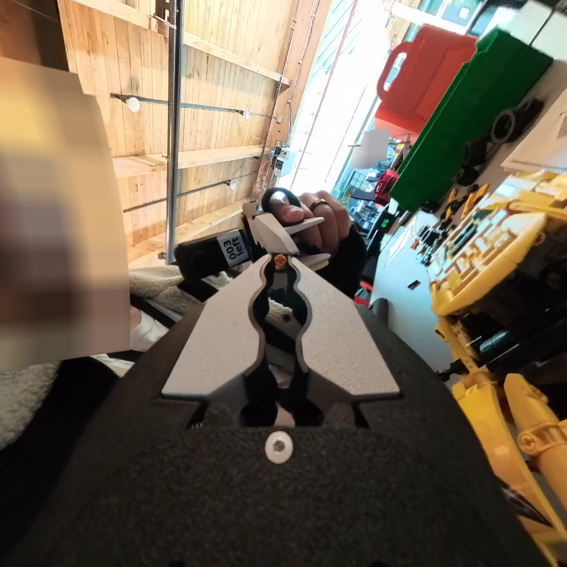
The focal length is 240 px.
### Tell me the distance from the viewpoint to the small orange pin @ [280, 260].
~13.8 centimeters.

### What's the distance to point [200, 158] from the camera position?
~350.4 centimeters.

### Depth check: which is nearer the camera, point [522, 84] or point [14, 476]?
Point [14, 476].

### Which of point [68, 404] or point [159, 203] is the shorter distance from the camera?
Point [68, 404].

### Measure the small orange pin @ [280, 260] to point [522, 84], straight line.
~55.0 centimeters.

